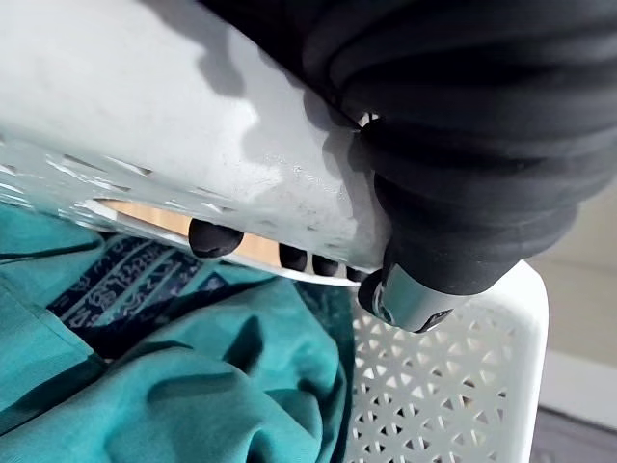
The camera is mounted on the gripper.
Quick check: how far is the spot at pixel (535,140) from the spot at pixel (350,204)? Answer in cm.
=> 3.9 cm.
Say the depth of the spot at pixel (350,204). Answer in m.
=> 0.073 m.
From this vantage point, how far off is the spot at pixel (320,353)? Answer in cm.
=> 17.2 cm.
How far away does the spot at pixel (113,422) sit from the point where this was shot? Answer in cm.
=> 10.2 cm.
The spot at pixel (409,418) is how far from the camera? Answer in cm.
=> 17.2 cm.
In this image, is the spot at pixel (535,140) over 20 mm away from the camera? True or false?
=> True.
